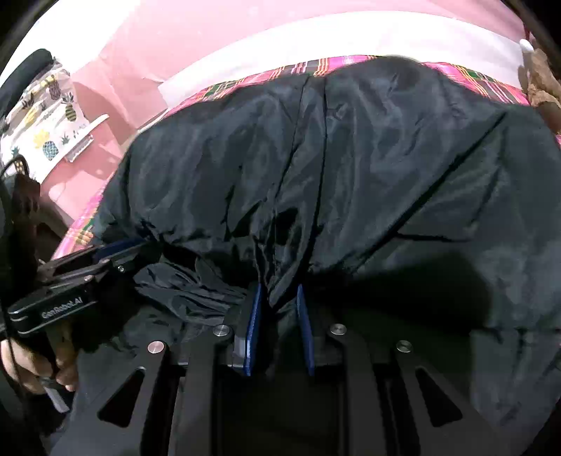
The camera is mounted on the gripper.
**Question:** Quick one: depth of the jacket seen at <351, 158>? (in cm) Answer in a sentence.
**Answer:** The jacket seen at <351, 158> sits about 10 cm away.

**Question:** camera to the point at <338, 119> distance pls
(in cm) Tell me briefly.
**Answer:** Looks like 10 cm.

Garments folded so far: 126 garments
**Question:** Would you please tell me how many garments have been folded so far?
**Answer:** So far, 126 garments have been folded.

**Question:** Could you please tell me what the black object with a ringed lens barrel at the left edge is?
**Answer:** It is a camera with a lens.

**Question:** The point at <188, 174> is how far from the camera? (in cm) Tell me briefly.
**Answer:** Around 14 cm.

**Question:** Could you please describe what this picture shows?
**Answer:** A dark, shiny, padded garment lies bunched up in front of the gripper's black and blue fingers, with colourful patterned fabric and pink and white surfaces behind it, and a camera and part of a hand at the left edge.

